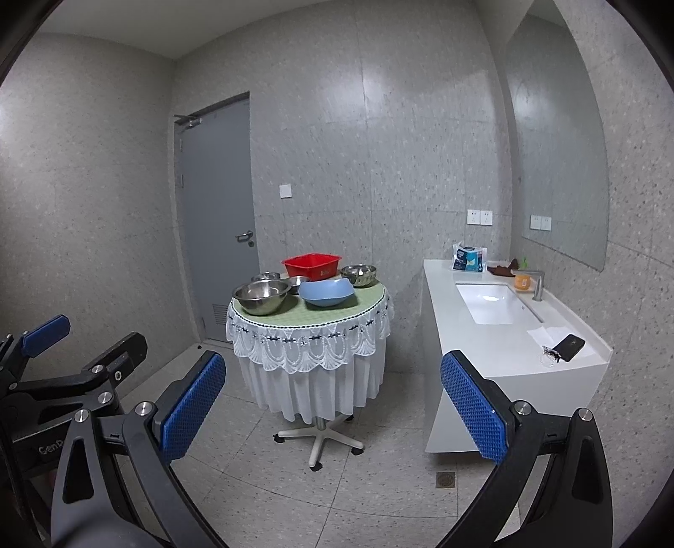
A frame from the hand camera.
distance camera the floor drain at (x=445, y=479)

about 1.04 m

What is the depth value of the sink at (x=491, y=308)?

about 1.13 m

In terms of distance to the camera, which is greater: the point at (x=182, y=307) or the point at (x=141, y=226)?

the point at (x=182, y=307)

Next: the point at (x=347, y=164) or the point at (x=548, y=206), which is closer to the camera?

the point at (x=548, y=206)

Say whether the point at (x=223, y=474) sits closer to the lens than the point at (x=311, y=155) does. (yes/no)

yes

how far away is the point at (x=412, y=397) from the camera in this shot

about 1.77 m

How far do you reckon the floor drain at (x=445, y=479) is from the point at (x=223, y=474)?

about 1.27 m

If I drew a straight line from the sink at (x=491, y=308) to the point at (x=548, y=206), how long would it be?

about 0.65 m

